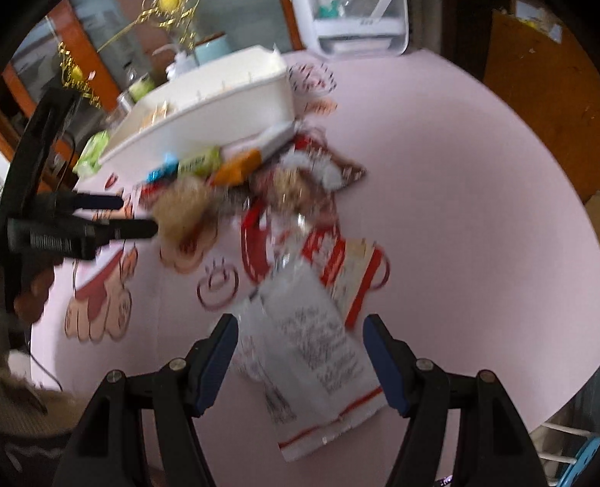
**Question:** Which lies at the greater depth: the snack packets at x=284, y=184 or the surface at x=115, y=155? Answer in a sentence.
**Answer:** The more distant is the surface at x=115, y=155.

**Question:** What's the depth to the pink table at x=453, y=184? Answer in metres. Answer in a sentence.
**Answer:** It's about 0.202 m away.

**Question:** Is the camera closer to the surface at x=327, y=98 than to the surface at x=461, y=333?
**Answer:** No.

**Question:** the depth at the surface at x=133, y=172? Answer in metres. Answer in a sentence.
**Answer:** I'd say 0.278 m.

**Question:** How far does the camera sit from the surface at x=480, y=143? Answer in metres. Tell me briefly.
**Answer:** 0.225 m, roughly.

